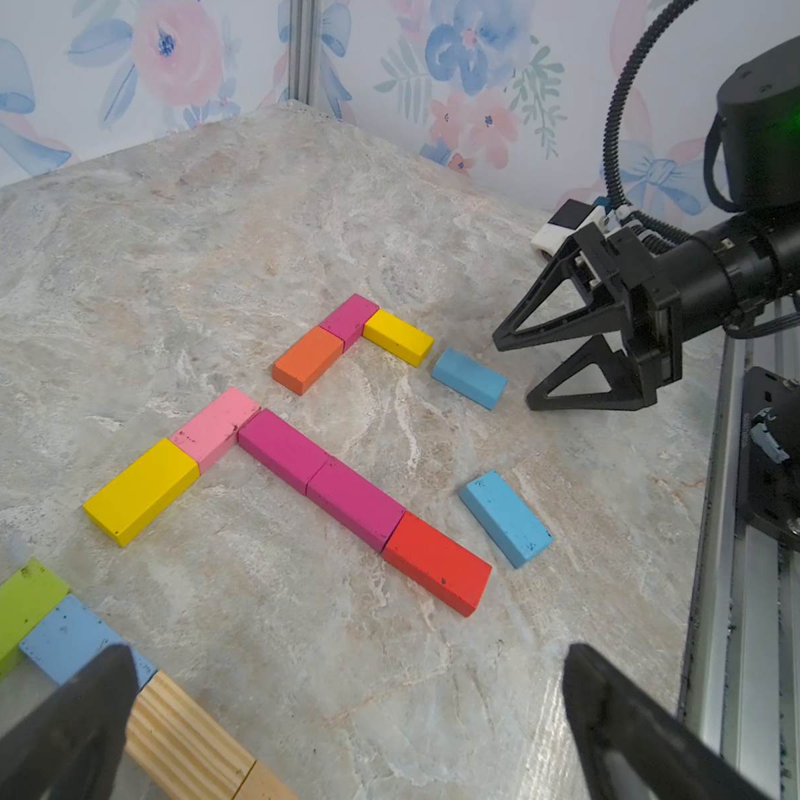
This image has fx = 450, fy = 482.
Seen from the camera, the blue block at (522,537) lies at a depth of 28.6cm.
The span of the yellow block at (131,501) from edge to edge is 3.3cm.
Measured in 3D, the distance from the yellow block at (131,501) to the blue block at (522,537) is 24.1cm.
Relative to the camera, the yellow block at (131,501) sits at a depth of 26.3cm.
